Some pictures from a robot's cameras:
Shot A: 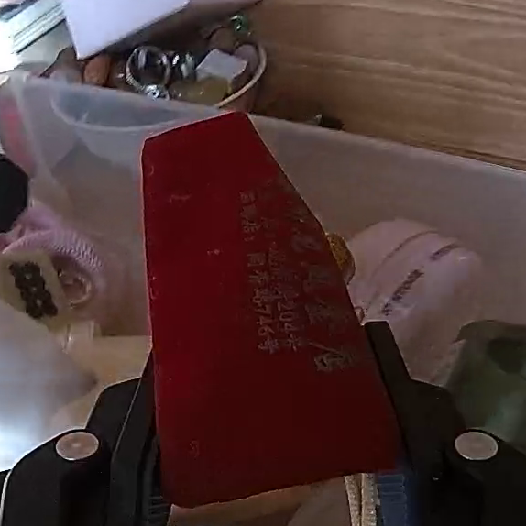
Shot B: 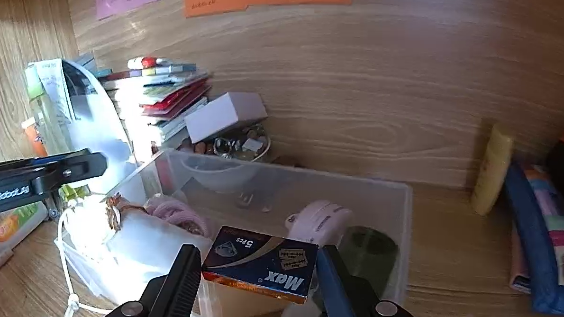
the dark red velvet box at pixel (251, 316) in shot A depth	8.6 cm.
